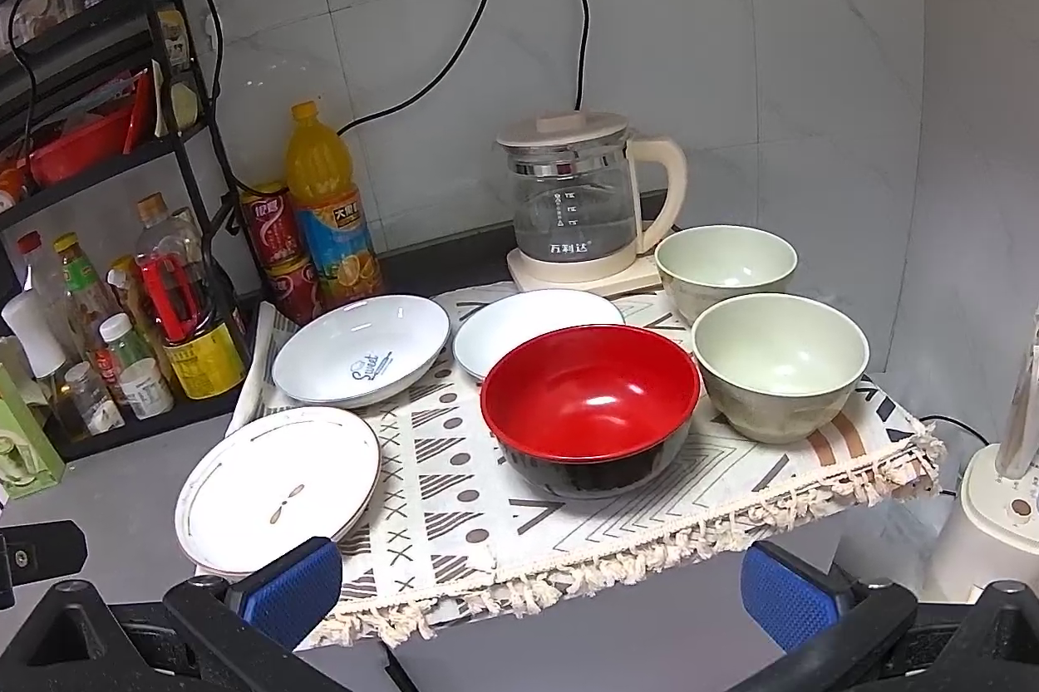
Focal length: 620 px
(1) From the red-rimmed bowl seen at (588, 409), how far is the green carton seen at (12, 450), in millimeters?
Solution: approx. 694 millimeters
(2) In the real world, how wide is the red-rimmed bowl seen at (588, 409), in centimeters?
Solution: approx. 16.2 centimeters
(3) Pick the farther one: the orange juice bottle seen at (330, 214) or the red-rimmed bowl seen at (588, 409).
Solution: the orange juice bottle
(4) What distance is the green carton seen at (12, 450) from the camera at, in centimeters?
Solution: approx. 55.7 centimeters
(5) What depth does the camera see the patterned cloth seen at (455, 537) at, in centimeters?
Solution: approx. 47.3 centimeters
